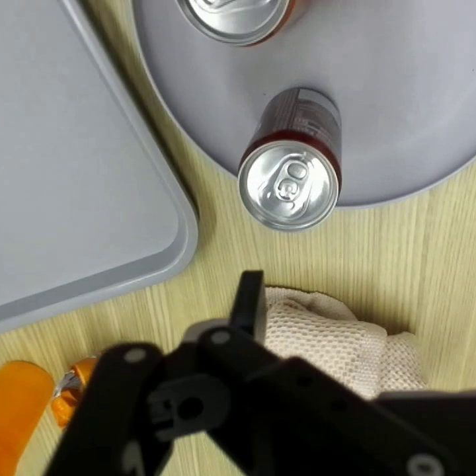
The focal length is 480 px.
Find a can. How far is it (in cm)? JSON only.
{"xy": [289, 169], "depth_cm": 25.2}
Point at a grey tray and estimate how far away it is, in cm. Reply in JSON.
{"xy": [37, 222], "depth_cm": 39.9}
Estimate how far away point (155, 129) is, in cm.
35.9
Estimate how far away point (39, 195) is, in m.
0.387
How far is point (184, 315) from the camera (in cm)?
44.2
